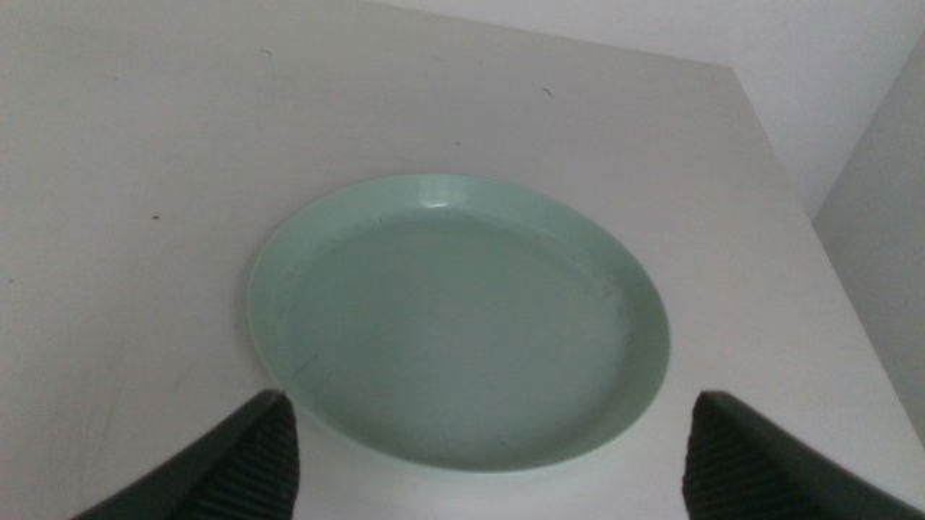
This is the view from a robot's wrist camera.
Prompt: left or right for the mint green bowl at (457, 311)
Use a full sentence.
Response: The mint green bowl at (457, 311) is positioned to the gripper's left.

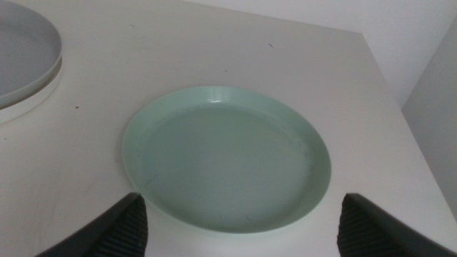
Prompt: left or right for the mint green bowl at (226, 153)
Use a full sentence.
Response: The mint green bowl at (226, 153) is positioned to the gripper's left.

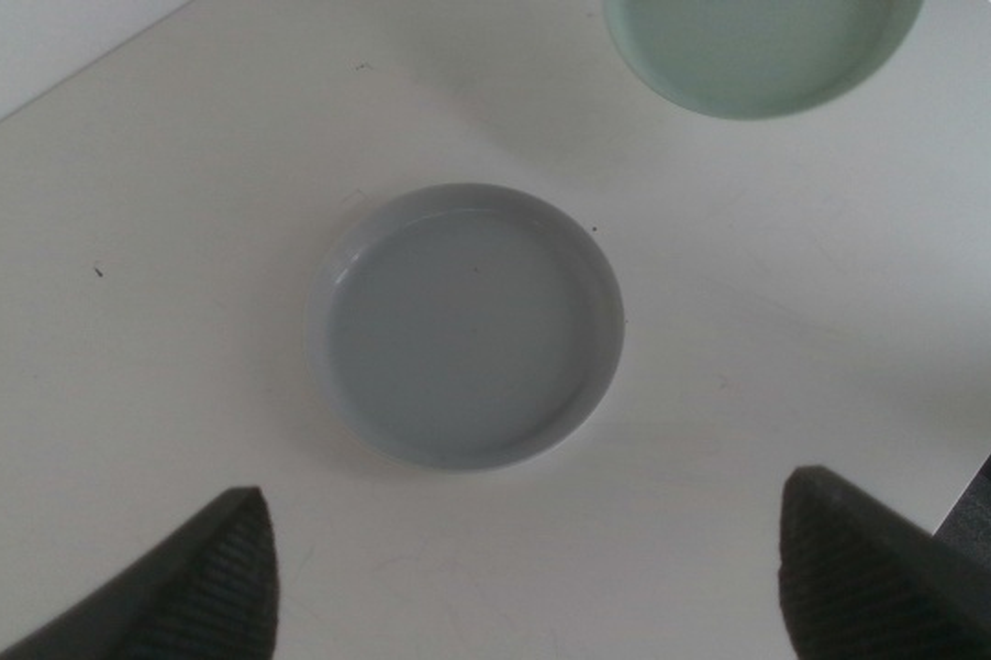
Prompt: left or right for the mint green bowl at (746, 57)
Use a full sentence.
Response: The mint green bowl at (746, 57) is positioned to the gripper's right.

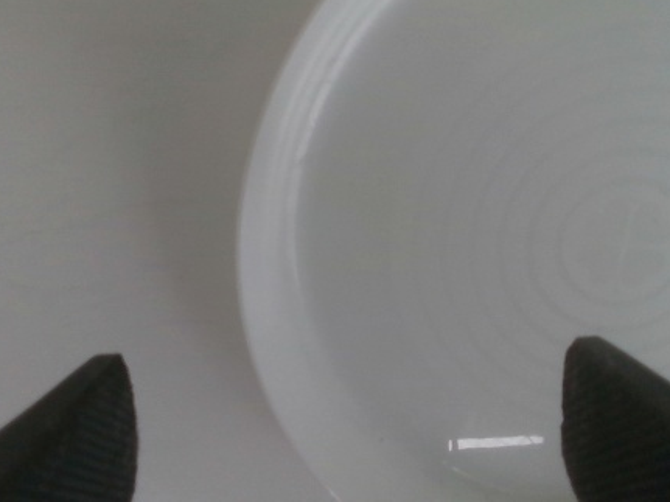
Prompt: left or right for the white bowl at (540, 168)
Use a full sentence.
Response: The white bowl at (540, 168) is positioned to the gripper's right.

